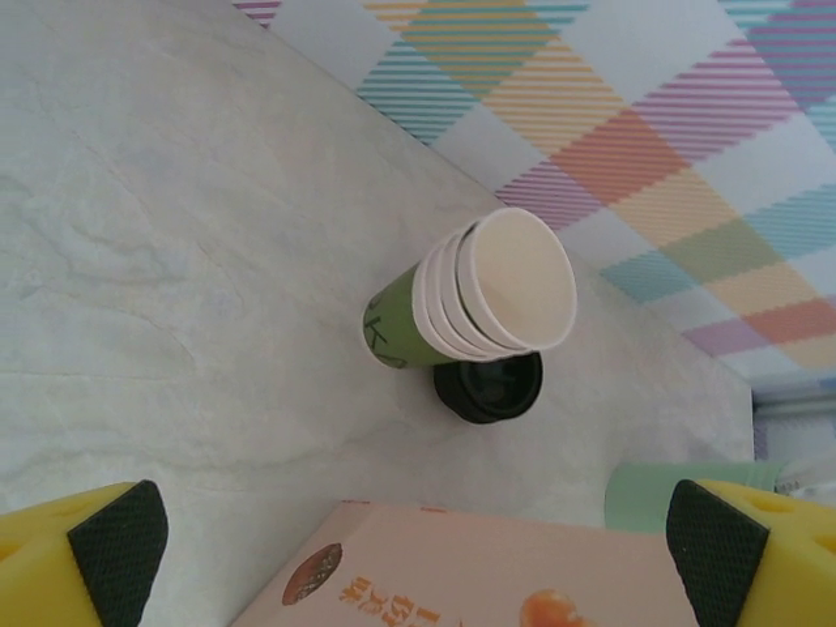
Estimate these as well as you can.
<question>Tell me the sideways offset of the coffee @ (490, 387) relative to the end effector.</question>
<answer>From here, 68 mm right.</answer>
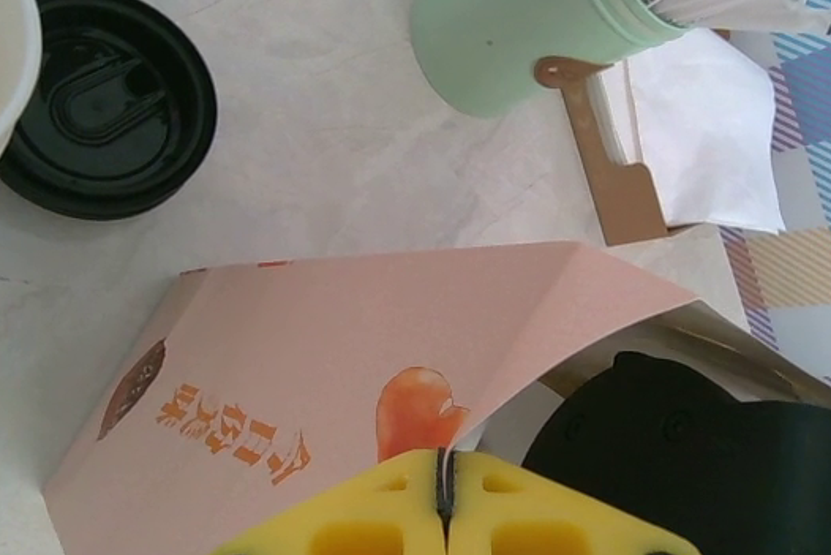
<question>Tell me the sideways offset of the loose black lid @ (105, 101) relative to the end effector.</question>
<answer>From here, 144 mm left.</answer>
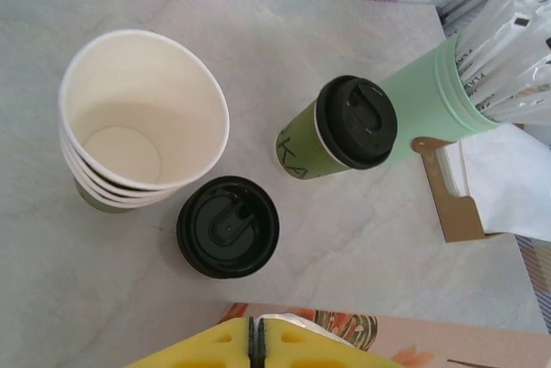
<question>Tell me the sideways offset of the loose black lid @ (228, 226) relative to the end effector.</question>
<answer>From here, 23 mm left.</answer>
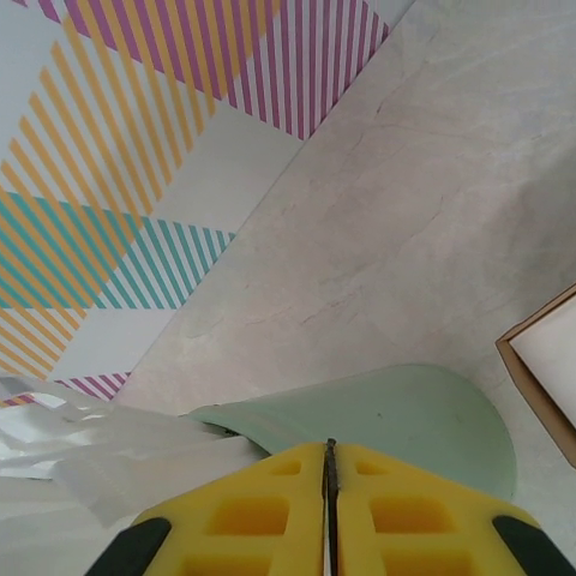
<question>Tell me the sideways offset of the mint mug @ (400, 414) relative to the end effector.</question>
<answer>From here, 29 mm right.</answer>
